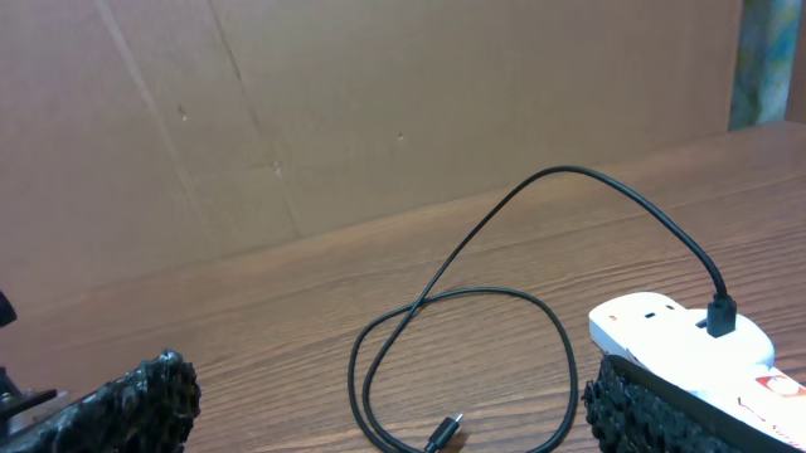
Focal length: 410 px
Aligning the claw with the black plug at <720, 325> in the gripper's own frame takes 18.2 cm to the right and 7.6 cm down.
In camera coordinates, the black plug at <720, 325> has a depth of 22.9 cm.
